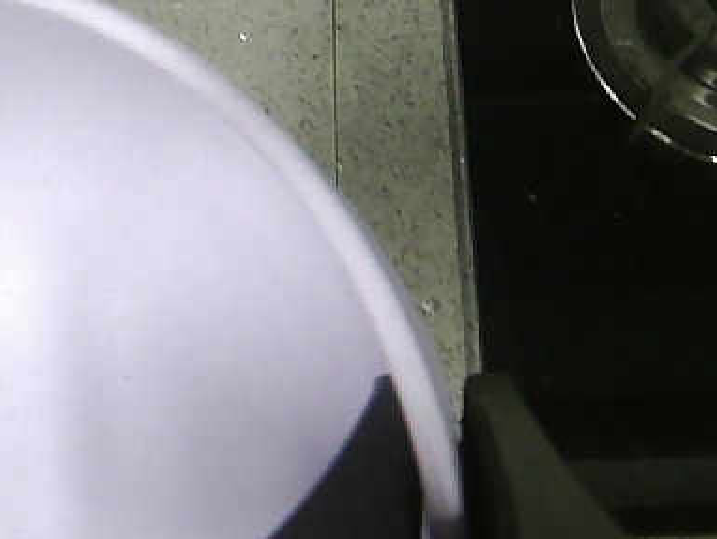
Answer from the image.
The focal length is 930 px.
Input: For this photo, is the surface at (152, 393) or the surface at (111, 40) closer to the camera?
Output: The surface at (111, 40).
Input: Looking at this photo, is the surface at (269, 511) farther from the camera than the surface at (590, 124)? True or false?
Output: False.
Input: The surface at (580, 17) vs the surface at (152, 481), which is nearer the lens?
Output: The surface at (152, 481).
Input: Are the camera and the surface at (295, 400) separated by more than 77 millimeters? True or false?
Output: True.
